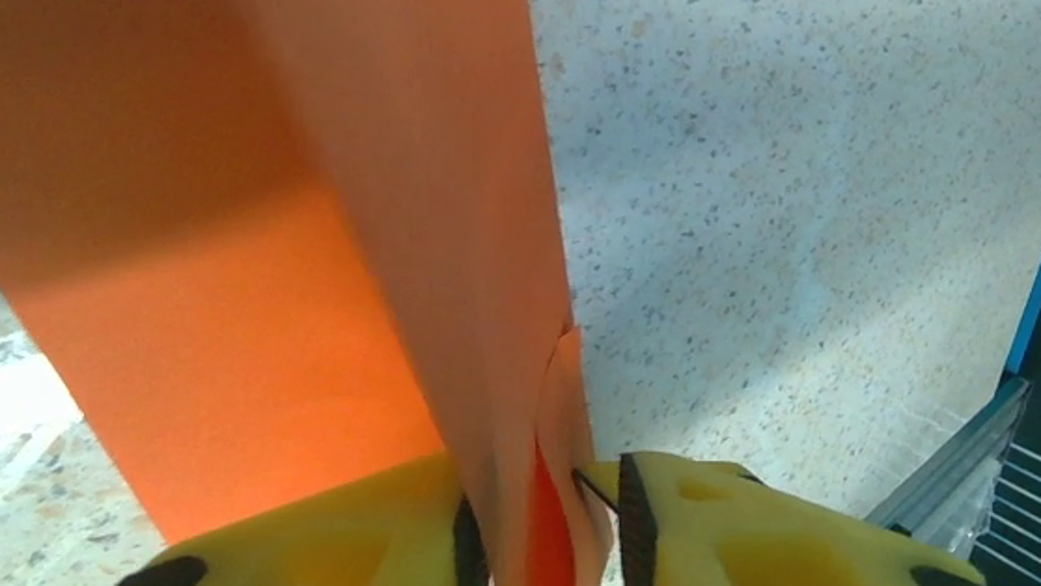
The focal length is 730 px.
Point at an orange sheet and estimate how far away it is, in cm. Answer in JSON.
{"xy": [163, 174], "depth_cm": 10.5}
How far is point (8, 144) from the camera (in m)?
0.092
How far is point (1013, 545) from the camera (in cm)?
61.4
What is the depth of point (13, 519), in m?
0.109
